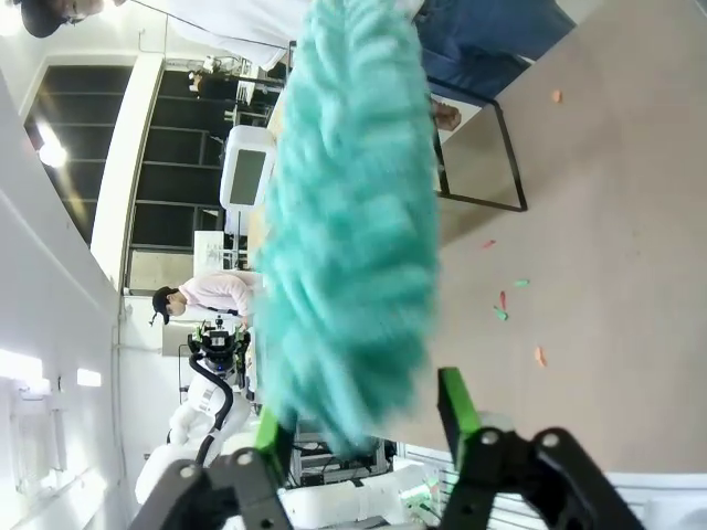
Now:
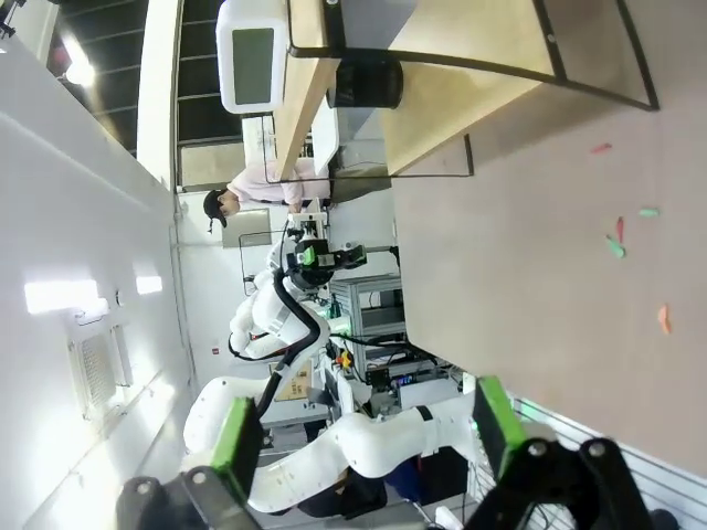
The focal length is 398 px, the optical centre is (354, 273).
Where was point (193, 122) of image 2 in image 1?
[147, 227]
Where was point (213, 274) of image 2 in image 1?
[150, 380]
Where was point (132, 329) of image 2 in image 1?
[69, 417]
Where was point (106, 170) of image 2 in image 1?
[64, 256]
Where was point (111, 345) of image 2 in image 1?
[49, 426]
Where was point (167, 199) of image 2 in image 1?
[113, 298]
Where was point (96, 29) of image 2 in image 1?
[70, 114]
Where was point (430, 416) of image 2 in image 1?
[361, 484]
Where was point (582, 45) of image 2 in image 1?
[478, 171]
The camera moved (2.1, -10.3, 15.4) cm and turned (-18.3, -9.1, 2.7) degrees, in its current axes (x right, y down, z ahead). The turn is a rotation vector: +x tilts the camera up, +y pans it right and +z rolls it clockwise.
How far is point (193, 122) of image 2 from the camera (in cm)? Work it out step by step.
In image 1: (147, 227)
Lens distortion: too large to triangulate
Depth ≈ 477.8 cm
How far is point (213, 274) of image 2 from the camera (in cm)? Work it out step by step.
In image 1: (150, 380)
Lens distortion: too large to triangulate
Depth ≈ 567.0 cm
